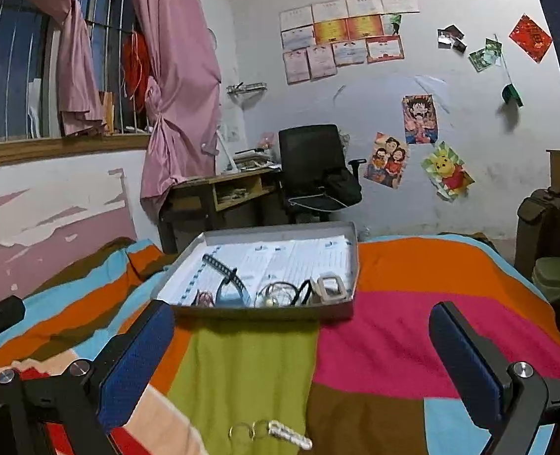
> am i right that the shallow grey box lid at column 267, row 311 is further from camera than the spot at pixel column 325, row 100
no
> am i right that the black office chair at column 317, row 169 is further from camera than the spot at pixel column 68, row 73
yes
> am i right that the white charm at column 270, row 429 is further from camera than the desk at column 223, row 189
no
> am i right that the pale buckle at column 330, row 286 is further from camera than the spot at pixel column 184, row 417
yes
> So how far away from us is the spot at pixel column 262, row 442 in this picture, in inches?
approx. 11.2 in
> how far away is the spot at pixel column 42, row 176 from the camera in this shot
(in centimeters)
approx. 89.3 cm
